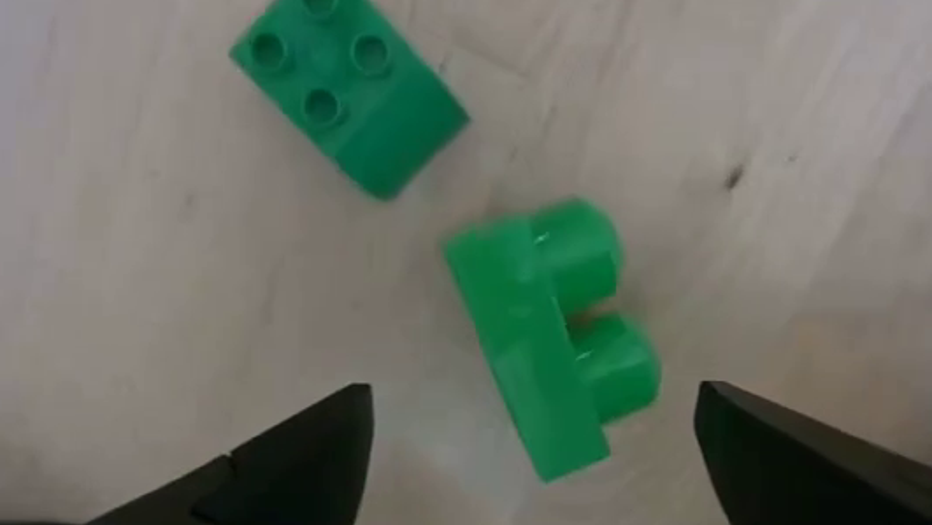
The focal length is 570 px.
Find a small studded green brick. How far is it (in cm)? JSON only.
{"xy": [322, 51], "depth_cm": 12.9}
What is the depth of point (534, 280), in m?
0.13
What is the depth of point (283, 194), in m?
0.15
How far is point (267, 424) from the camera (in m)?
0.17
